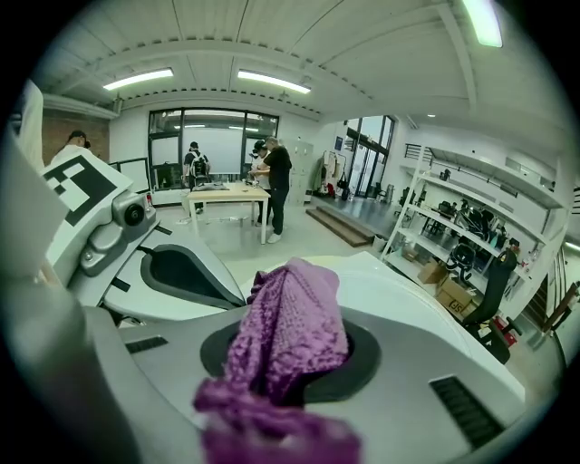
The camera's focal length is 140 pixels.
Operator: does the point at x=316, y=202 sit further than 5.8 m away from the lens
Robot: No.
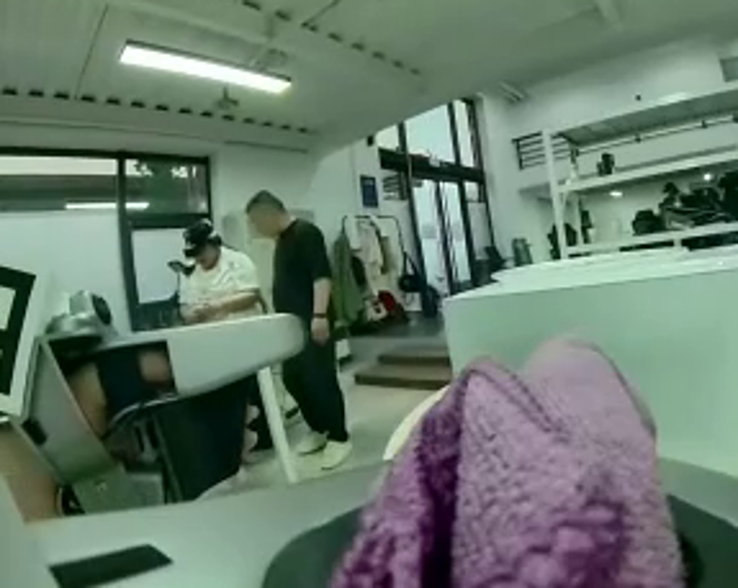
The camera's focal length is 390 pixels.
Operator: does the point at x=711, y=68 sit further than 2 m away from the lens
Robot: Yes.
